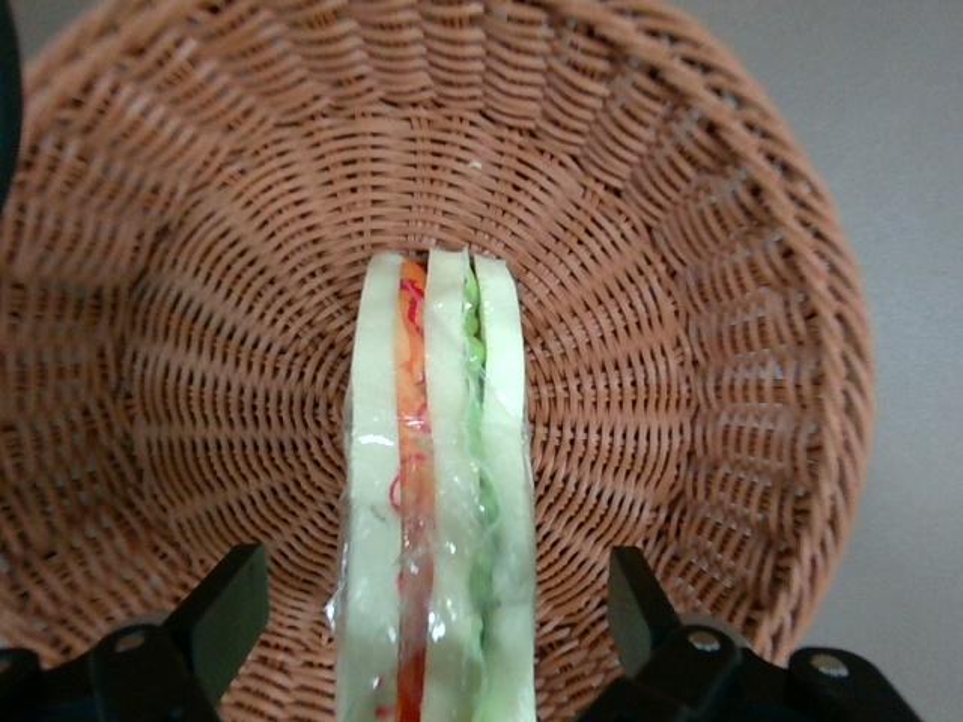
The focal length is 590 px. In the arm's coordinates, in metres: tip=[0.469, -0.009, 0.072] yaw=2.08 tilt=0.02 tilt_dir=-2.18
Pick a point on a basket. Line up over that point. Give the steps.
Basket: at (707, 300)
Spot straight below the gripper: (442, 555)
Offset right in the image ≈ 0.090 m
Offset up in the image ≈ 0.069 m
Image right, in the arm's axes = (cos(yaw), sin(yaw)) = (cos(2.08), sin(2.08)) = (-0.487, 0.873)
Image up, in the arm's axes = (-sin(yaw), cos(yaw)) = (-0.873, -0.487)
Move = offset right × image right + offset up × image up = 0.090 × (-0.487, 0.873) + 0.069 × (-0.873, -0.487) = (-0.104, 0.045) m
New position = tip + move = (0.469, -0.009) + (-0.104, 0.045) = (0.365, 0.036) m
Distance to move = √((-0.104)² + 0.045²) = 0.113 m
Lined up before the move (within 0.02 m)? 0.113 ≥ 0.02, so no
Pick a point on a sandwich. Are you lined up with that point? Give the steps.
Sandwich: at (435, 497)
Spot straight below the gripper: (442, 555)
Offset right in the image ≈ 0.000 m
Offset up in the image ≈ 0.022 m
Image right, in the arm's axes = (cos(yaw), sin(yaw)) = (cos(2.08), sin(2.08)) = (-0.487, 0.873)
Image up, in the arm's axes = (-sin(yaw), cos(yaw)) = (-0.873, -0.487)
Move = offset right × image right + offset up × image up = 0.000 × (-0.487, 0.873) + 0.022 × (-0.873, -0.487) = (-0.019, -0.011) m
New position = tip + move = (0.469, -0.009) + (-0.019, -0.011) = (0.450, -0.020) m
Distance to move = √((-0.019)² + (-0.011)²) = 0.022 m
Lined up (within 0.02 m)? 0.022 ≥ 0.02, so no
